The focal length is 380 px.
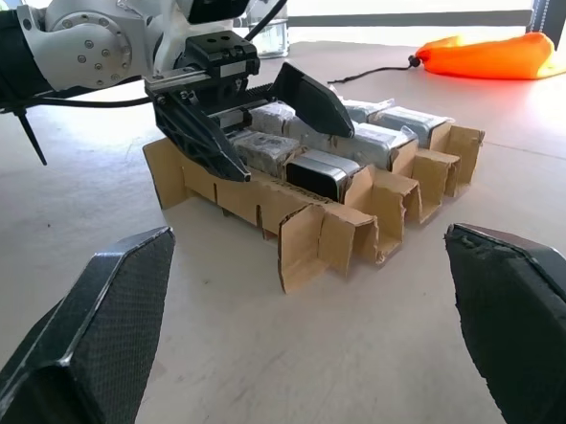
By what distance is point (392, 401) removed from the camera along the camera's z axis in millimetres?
147

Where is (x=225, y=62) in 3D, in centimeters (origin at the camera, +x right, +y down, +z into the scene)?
(-3.5, -9.2, 23.3)

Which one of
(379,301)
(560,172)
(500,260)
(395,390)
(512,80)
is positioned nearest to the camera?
(500,260)

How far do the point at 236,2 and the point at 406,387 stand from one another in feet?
0.726

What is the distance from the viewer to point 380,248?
22.6 cm

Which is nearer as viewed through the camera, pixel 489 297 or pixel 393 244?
pixel 489 297

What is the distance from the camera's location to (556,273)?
0.067m

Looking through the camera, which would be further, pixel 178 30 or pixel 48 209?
pixel 48 209

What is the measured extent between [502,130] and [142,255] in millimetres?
387

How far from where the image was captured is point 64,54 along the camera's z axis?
24.9 cm

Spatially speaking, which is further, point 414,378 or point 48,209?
point 48,209

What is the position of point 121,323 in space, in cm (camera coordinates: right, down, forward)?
(-3.0, 2.1, 6.8)

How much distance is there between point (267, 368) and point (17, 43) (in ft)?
0.835

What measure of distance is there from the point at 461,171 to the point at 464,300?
210 millimetres

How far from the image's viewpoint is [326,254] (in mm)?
210

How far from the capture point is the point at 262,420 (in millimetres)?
146

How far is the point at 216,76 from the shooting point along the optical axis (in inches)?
9.23

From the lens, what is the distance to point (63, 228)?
10.65 inches

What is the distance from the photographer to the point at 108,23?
0.829 ft

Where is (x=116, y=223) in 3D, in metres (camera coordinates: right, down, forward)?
(-0.120, 0.008, 0.270)

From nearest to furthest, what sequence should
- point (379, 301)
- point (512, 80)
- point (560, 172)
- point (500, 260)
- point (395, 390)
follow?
point (500, 260) → point (395, 390) → point (379, 301) → point (560, 172) → point (512, 80)

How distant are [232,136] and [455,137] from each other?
15.7cm

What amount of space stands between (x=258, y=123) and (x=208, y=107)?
0.161 ft
